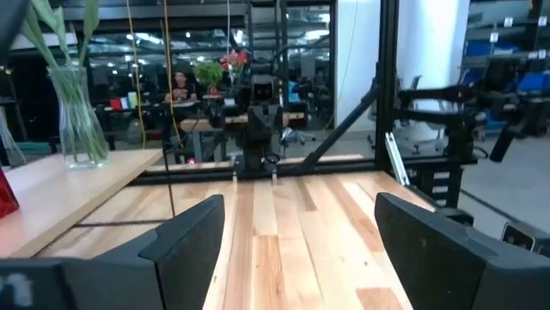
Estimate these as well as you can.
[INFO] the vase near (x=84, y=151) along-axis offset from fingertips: 11.5 inches
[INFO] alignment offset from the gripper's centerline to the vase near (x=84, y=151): left by 11.7 inches and down by 3.0 inches
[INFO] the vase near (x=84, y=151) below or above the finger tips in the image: above
